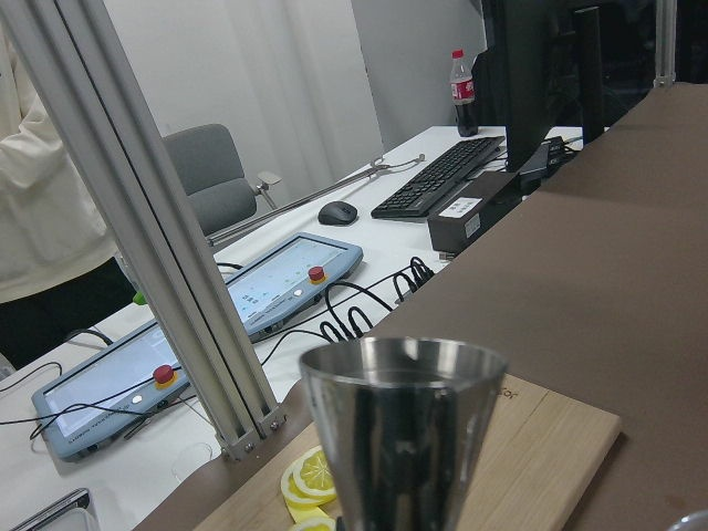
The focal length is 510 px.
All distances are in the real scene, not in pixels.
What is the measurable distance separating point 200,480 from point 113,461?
28.8 cm

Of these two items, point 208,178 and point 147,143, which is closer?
point 147,143

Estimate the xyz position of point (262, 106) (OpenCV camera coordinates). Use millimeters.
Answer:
(-476, -838, 2666)

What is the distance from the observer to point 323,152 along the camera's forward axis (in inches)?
102.98

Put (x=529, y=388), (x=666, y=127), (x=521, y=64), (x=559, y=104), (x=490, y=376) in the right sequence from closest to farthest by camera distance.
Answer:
(x=490, y=376) < (x=529, y=388) < (x=521, y=64) < (x=666, y=127) < (x=559, y=104)

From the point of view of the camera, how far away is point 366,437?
179mm

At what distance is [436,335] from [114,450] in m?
0.493

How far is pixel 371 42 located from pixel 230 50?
2.398 ft

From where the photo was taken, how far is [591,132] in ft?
3.379

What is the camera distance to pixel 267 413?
52.8cm

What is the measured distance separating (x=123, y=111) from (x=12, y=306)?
102.9 centimetres

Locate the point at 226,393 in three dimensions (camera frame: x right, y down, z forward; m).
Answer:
(-0.121, 0.118, 0.487)

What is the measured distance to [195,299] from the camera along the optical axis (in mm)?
448

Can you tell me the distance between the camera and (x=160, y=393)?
774 millimetres

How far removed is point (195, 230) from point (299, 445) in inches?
8.84

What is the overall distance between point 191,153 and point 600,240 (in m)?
1.782

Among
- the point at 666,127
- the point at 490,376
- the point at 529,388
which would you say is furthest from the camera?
the point at 666,127

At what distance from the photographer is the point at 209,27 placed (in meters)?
2.404

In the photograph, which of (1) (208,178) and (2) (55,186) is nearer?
(2) (55,186)

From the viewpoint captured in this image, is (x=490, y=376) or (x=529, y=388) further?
(x=529, y=388)

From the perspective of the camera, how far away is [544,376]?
1.679ft

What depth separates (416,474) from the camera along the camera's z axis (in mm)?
180

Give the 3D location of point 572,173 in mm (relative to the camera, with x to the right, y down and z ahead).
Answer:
(381, -167, 900)
